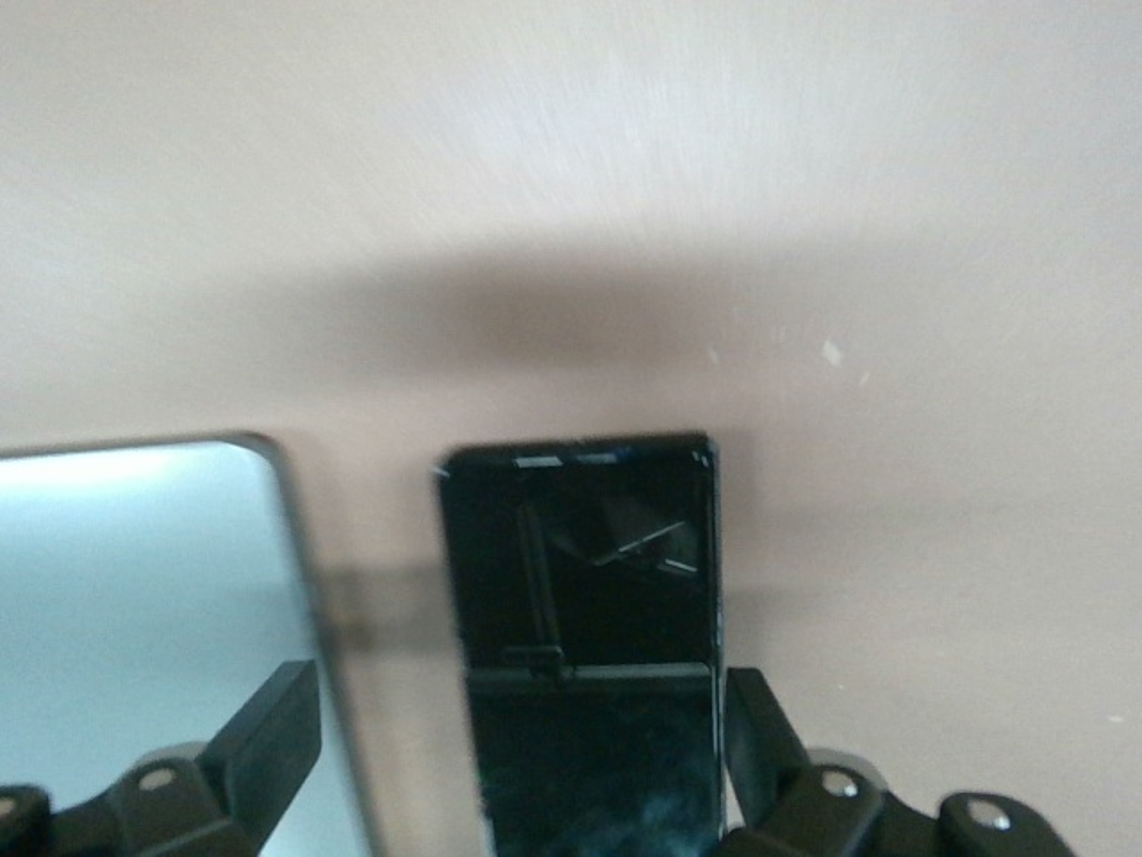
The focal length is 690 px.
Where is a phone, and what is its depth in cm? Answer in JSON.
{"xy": [580, 540], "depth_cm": 16.9}
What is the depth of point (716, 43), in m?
0.151
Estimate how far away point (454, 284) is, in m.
0.170
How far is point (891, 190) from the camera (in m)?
0.158
